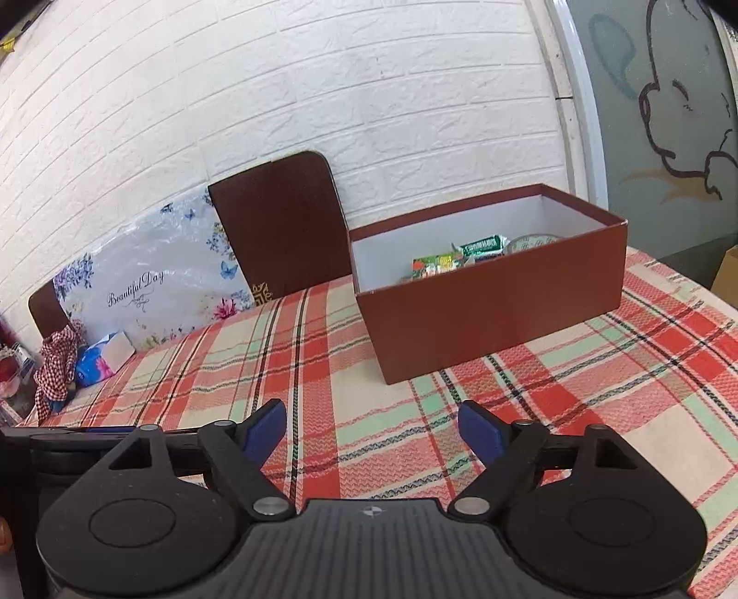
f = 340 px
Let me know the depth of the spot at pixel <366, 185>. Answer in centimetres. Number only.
56.9

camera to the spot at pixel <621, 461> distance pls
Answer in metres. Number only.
0.066

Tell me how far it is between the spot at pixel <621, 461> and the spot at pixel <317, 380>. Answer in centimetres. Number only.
32.9

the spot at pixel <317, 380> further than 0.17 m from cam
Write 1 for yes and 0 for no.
1

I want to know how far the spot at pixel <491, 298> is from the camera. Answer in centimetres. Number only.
28.7

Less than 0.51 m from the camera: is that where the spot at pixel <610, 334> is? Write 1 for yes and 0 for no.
1

